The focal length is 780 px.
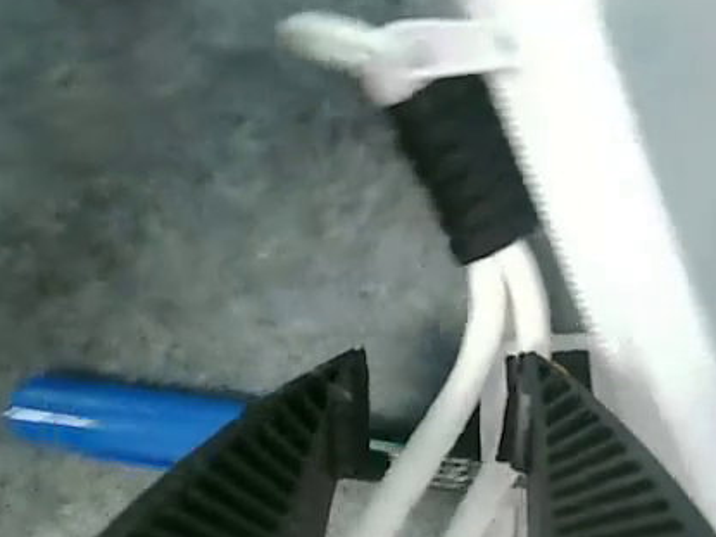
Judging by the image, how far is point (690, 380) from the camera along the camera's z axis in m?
0.14

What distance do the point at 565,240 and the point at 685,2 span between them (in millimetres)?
48

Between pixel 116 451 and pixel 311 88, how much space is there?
0.241 ft

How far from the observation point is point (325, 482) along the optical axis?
0.12m

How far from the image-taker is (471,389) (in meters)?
0.13

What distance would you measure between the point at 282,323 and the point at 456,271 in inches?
1.36

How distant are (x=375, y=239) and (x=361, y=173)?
12mm

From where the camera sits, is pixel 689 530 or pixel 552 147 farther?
pixel 552 147

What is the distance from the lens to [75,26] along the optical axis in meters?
0.14

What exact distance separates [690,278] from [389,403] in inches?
2.46

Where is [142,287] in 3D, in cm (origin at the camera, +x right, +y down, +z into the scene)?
(-4.0, 0.3, 15.0)

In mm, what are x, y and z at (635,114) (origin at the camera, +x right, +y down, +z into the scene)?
(51, -28, 138)

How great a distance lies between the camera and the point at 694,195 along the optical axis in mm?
140

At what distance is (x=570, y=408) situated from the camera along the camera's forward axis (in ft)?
0.37

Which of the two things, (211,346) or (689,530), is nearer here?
(689,530)

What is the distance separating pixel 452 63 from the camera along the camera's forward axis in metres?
0.13

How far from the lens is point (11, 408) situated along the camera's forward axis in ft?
0.47

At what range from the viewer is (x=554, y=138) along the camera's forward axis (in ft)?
0.44

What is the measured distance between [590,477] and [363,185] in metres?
0.07

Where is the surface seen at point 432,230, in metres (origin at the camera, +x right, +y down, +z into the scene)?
(0.014, -0.007, 0.145)

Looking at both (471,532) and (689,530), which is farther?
(471,532)
